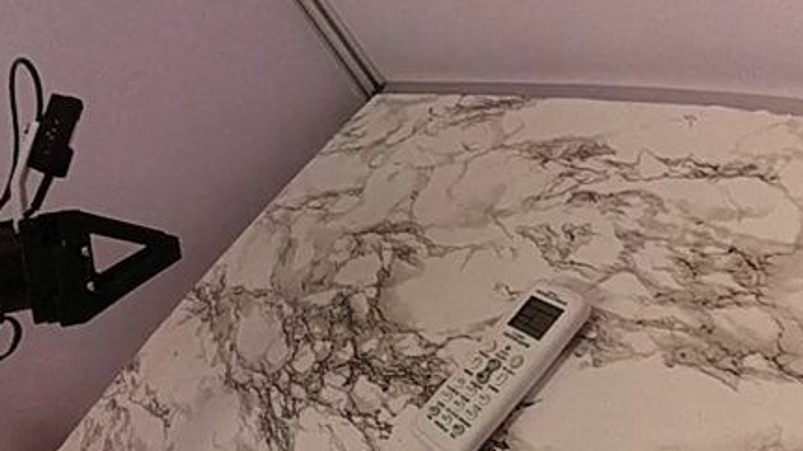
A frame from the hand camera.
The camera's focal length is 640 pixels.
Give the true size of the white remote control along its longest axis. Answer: I'd guess 128 mm.
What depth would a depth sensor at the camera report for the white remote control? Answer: Maybe 384 mm.
